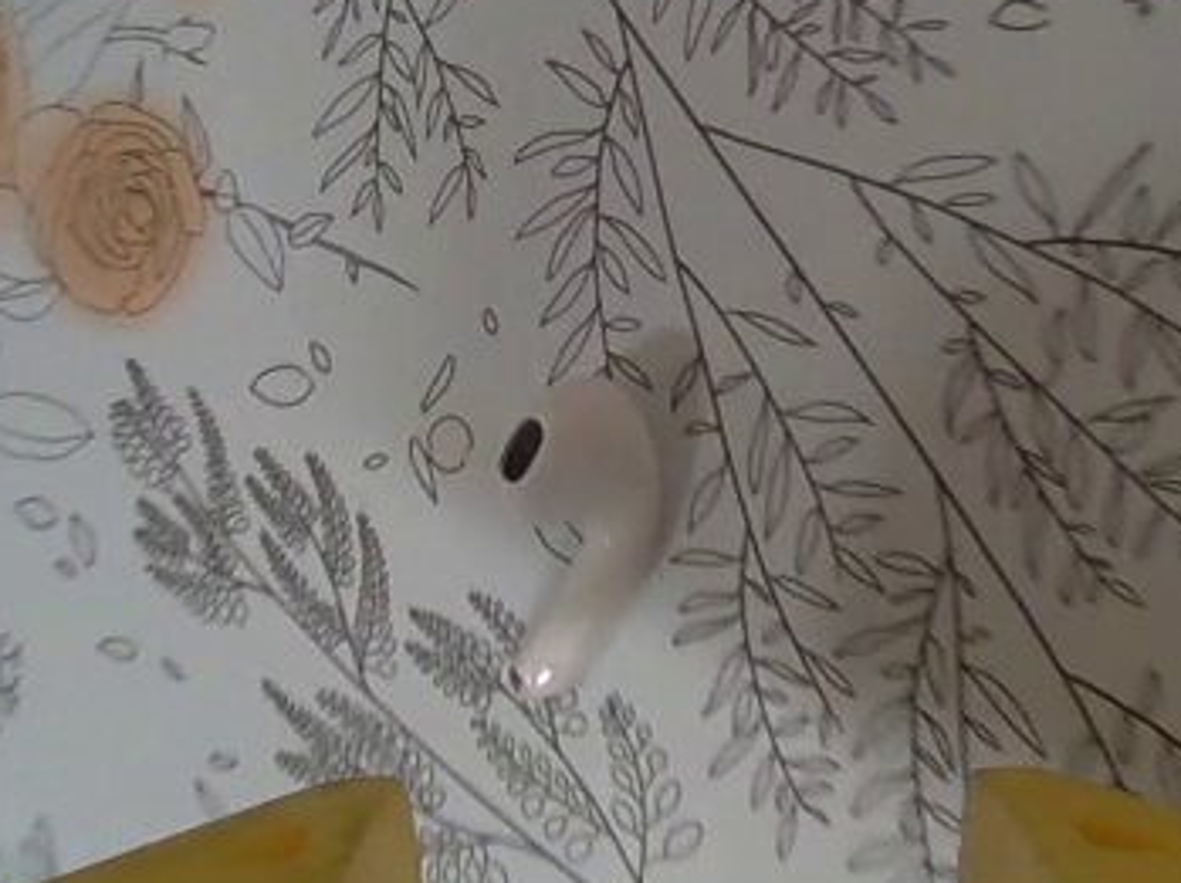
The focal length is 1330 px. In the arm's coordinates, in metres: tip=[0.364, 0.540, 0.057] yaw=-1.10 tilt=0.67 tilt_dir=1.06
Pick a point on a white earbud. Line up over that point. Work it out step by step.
White earbud: at (580, 502)
Going straight down, the gripper lands at: (836, 739)
Error right in the image: about -0.025 m
Error up in the image: about 0.023 m
Image right, in the arm's axes = (cos(yaw), sin(yaw)) = (cos(-1.10), sin(-1.10)) = (0.454, -0.891)
Image up, in the arm's axes = (-sin(yaw), cos(yaw)) = (0.891, 0.454)
Move = error right * image right + error up * image up = -0.025 * (0.454, -0.891) + 0.023 * (0.891, 0.454) = (0.009, 0.033) m
Target = tip + move = (0.364, 0.540) + (0.009, 0.033) = (0.373, 0.573) m
Distance to move = sqrt(0.009^2 + 0.033^2) = 0.034 m
Lined up before moving (within 0.02 m)? 0.034 >= 0.02, so no
